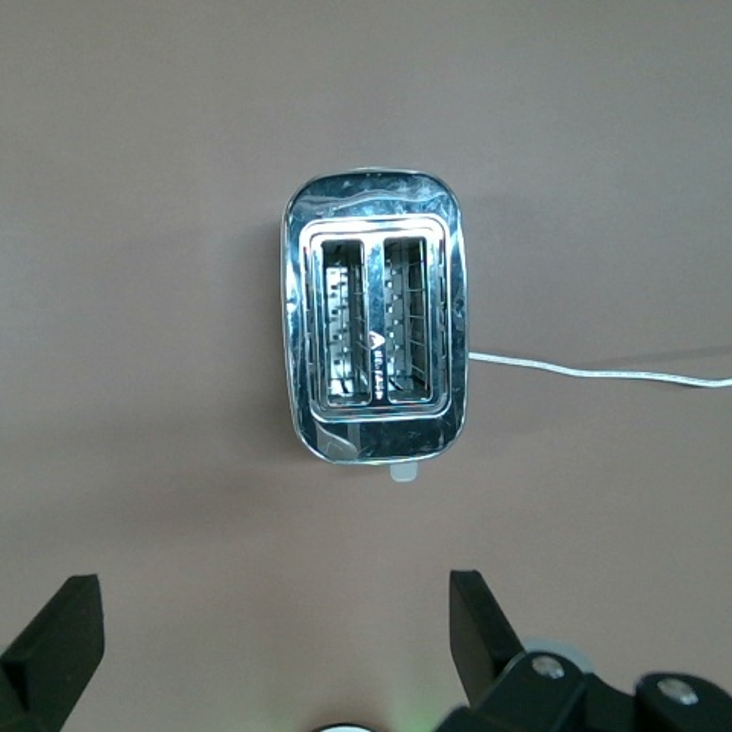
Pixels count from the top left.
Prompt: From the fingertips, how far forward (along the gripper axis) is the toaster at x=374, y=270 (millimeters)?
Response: That'd be 346 millimeters.

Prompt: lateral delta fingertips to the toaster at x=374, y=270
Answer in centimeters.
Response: My estimate is 6.4 centimeters to the right.

